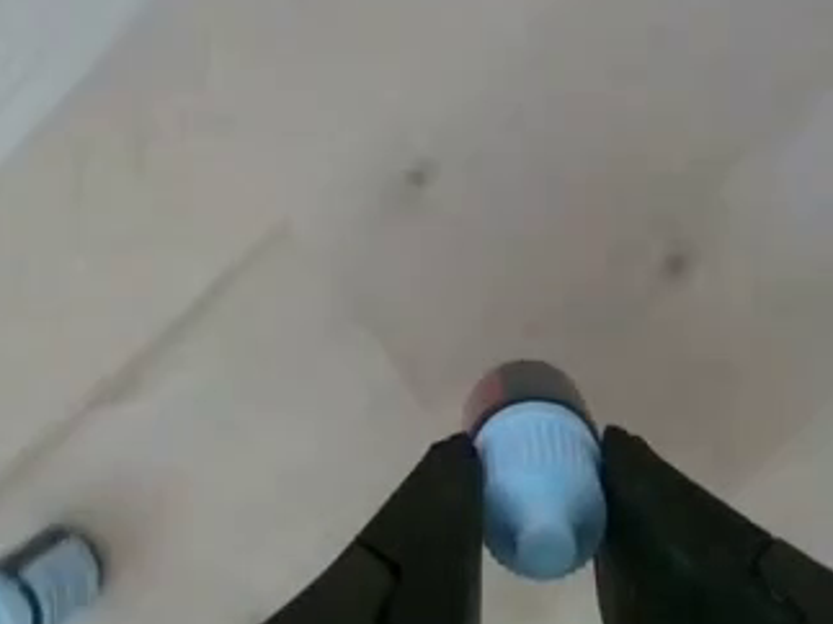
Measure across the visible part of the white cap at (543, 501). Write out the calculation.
Real size ~ 2.1 cm
Opposite edges: (532, 404), (552, 578)
Apparent size = sqrt((552 - 532)**2 + (578 - 404)**2) = 175 px
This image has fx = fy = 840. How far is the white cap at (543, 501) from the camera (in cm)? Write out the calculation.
Depth = focal length * real size / apparent size = 840 * 2.1 / 175 = 10.1 cm
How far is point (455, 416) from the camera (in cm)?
16.3
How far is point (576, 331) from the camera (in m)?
0.158
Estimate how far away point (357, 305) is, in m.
0.163
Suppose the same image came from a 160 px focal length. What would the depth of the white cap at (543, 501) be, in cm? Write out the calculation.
Depth = focal length * real size / apparent size = 160 * 2.1 / 175 = 1.9 cm
